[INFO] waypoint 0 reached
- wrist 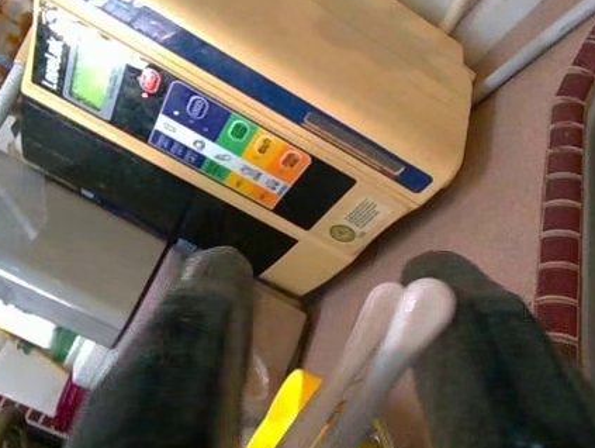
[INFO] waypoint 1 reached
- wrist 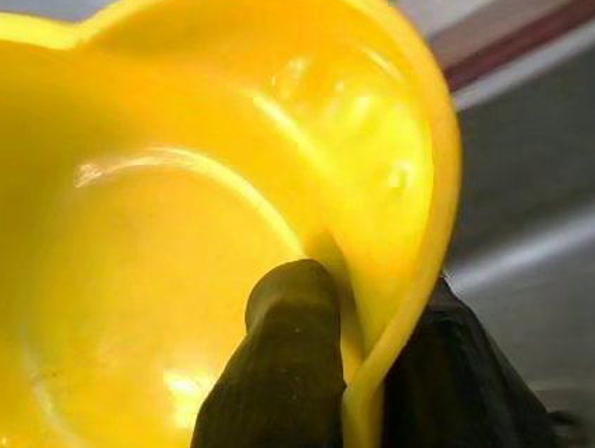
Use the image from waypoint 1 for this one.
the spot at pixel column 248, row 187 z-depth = 112 mm
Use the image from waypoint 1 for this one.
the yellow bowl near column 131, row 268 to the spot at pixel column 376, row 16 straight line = 77 mm
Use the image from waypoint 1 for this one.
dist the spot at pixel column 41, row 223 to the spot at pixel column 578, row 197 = 348 mm
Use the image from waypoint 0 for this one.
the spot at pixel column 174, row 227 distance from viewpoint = 476 mm
